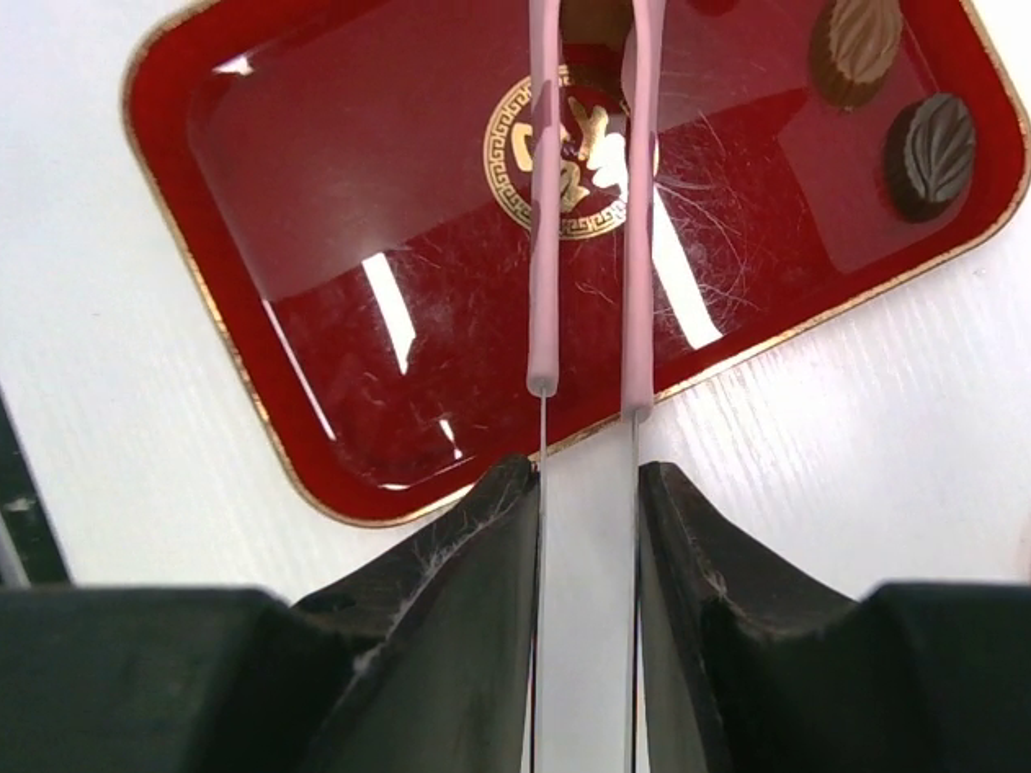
[request] At what distance from the camera does the gold emblem appear?
[reply] 22.2 cm
[request] How long is the chocolate chunk at (930, 142) at its longest point?
[reply] 3.5 cm
[request] So how far away from us is the red tray in this picture?
[reply] 22.6 cm
